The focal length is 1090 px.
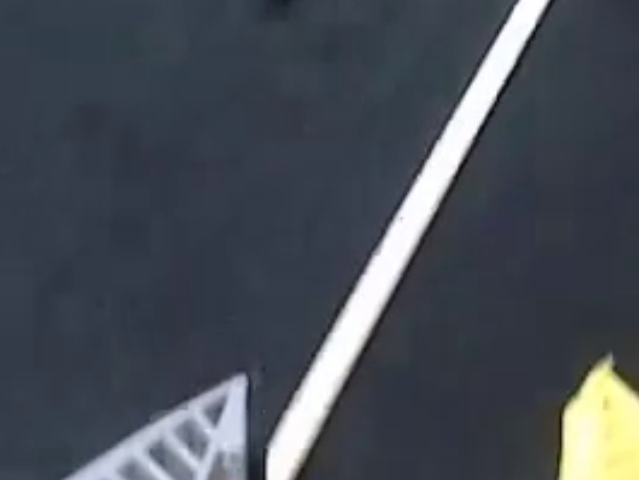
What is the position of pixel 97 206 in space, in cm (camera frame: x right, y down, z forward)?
(-5.3, -0.8, 26.1)

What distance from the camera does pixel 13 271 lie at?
258mm

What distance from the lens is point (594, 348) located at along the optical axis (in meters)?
0.248

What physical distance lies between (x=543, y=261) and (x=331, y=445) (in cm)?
6.4

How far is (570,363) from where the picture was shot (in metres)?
0.247

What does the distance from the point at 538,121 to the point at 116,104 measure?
10.2 centimetres

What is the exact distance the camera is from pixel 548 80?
0.866 feet

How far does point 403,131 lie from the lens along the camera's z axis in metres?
0.263

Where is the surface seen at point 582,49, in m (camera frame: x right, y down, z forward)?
(0.063, -0.046, 0.265)

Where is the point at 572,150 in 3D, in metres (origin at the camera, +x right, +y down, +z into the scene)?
(0.060, -0.021, 0.260)

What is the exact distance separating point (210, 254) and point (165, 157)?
0.027 metres

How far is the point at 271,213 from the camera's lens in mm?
259

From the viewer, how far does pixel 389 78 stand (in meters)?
0.266

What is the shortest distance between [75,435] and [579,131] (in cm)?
13.7

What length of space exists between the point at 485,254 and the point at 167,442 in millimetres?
151

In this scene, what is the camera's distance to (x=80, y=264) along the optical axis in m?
0.257

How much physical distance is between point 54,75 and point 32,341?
0.214ft

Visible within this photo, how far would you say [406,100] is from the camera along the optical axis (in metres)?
0.264
